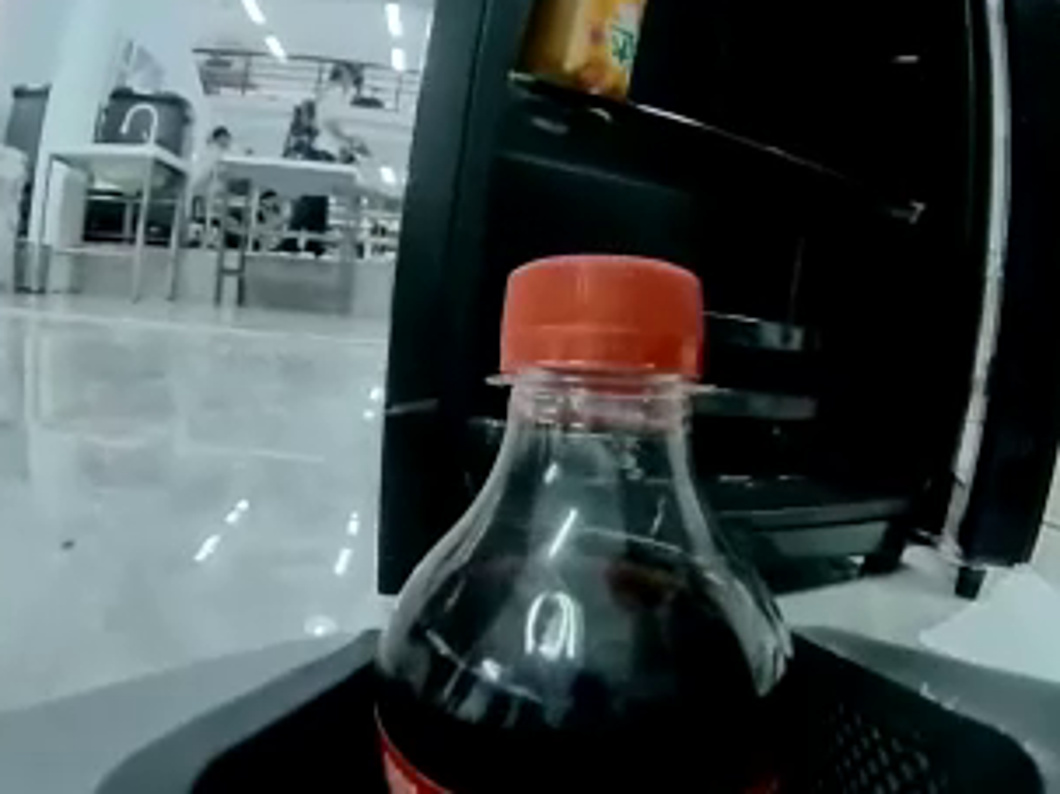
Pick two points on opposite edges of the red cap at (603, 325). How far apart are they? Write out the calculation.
True size ≈ 2.1 cm
Endpoints: (603, 257), (603, 372)
Size in the image = 372 − 257 = 115 px
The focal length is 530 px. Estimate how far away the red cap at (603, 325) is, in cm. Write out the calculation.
Depth = focal length × true size / size in the image = 530 × 2.1 / 115 = 9.7 cm
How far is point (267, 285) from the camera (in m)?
2.658
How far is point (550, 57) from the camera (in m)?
0.253
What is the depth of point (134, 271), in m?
2.413
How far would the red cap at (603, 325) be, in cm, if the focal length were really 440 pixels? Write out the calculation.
Depth = focal length × true size / size in the image = 440 × 2.1 / 115 = 8.0 cm
